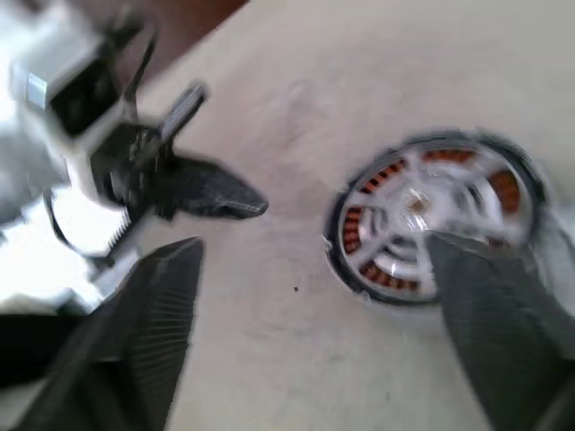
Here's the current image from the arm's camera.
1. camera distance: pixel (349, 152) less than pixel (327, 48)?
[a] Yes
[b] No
a
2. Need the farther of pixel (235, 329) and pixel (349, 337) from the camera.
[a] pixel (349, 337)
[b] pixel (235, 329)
b
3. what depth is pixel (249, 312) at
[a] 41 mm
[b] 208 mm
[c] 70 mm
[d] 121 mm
b
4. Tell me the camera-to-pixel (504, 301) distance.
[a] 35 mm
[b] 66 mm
b
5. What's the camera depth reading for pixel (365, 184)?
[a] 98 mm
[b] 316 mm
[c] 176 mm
c
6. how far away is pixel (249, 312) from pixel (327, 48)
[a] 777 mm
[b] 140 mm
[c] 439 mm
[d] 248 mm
d
